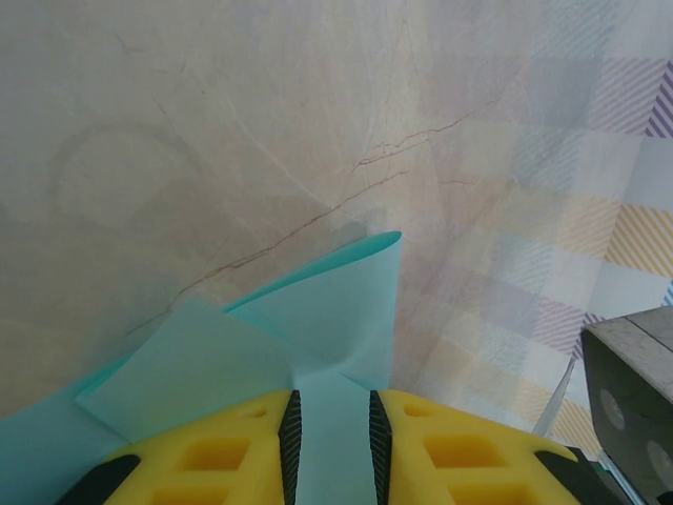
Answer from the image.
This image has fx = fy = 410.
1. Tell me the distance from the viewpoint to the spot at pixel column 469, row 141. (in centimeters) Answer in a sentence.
From where the picture was taken, the spot at pixel column 469, row 141 is about 12.7 cm away.
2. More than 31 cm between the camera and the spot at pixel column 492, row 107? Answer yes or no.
No
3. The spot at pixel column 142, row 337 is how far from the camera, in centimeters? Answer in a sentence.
From where the picture was taken, the spot at pixel column 142, row 337 is about 6.3 cm away.
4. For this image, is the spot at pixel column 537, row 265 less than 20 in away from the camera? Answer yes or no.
Yes
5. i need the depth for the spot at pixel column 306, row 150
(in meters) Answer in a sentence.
The depth of the spot at pixel column 306, row 150 is 0.077 m.
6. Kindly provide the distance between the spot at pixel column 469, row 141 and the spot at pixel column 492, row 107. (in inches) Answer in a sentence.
The straight-line distance between the spot at pixel column 469, row 141 and the spot at pixel column 492, row 107 is 0.7 in.
